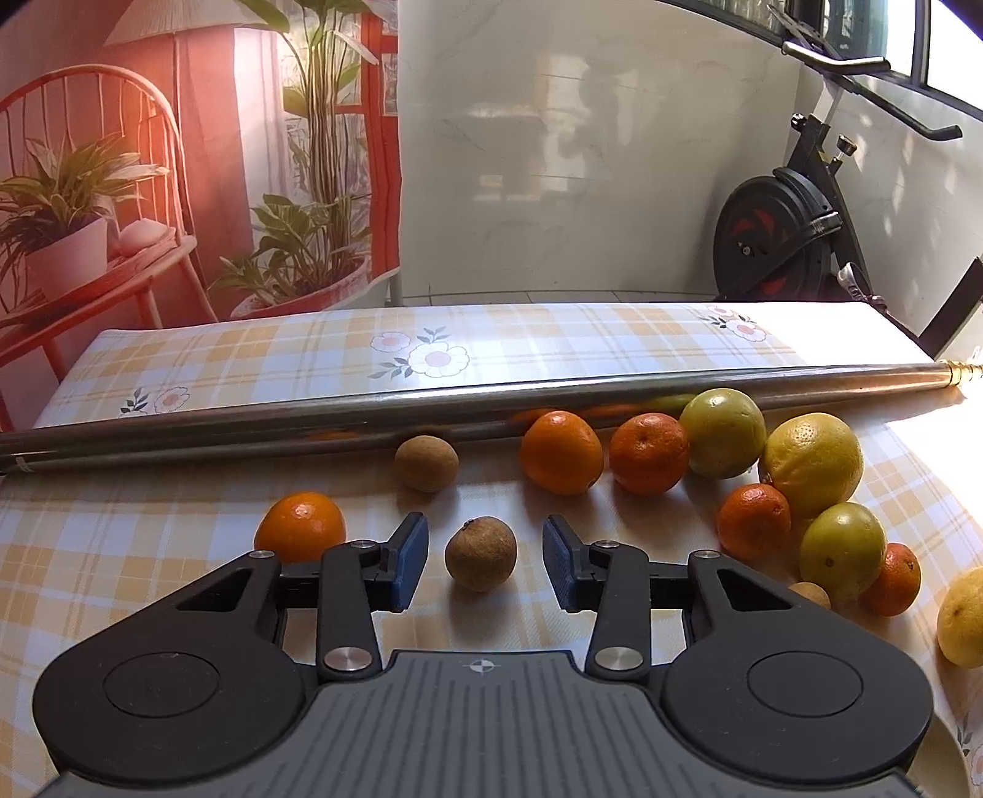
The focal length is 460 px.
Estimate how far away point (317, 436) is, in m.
0.213
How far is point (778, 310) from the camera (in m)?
0.402
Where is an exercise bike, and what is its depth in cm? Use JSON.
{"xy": [783, 225], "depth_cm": 94.4}
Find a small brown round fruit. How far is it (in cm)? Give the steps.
Location: (479, 555)
Endpoints: (457, 582), (508, 527)
Span in the image = sqrt((508 - 457)^2 + (582 - 527)^2) = 75 px
True span ≈ 2.9 cm
Distance = focal length * true span / span in the image = 460 * 2.9 / 75 = 17.8 cm
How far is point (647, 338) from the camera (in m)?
0.331
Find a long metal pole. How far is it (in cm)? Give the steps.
Location: (483, 411)
Endpoints: (488, 385), (493, 437)
Span in the image = sqrt((493 - 488)^2 + (437 - 385)^2) = 52 px
True span ≈ 2.6 cm
Distance = focal length * true span / span in the image = 460 * 2.6 / 52 = 23.0 cm
